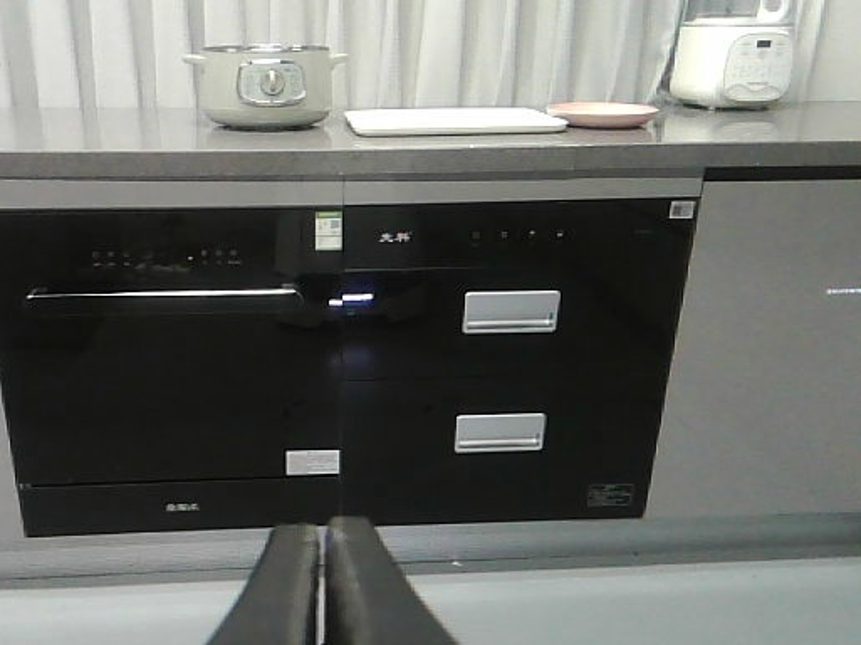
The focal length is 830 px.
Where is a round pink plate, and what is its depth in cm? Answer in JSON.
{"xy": [601, 115], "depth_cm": 145.6}
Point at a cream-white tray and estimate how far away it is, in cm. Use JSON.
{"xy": [455, 121], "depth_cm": 152.2}
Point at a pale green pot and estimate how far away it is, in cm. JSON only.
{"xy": [267, 79], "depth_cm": 142.4}
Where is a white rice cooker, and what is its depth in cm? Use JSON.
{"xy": [730, 59], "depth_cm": 167.4}
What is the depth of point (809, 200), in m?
1.372
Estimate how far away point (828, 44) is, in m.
1.863
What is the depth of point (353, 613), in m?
0.090
